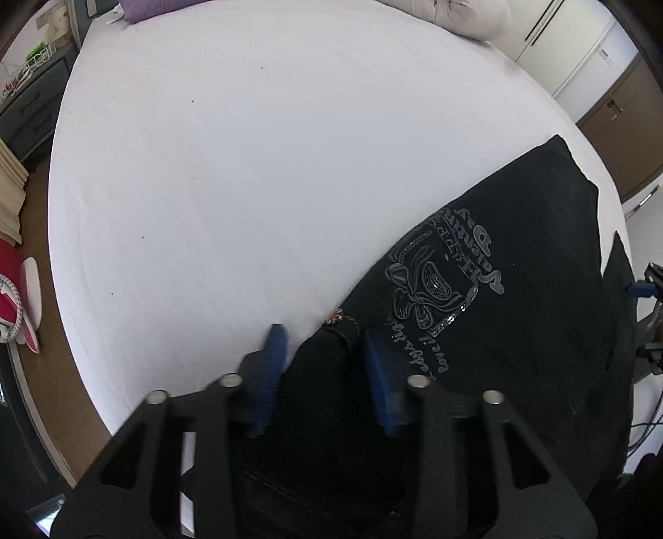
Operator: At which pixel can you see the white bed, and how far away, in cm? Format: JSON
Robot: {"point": [248, 166], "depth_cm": 17.5}
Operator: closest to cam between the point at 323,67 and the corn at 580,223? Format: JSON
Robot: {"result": null}
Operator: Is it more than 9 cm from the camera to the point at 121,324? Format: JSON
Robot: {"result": true}
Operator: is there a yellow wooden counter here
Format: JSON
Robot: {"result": false}
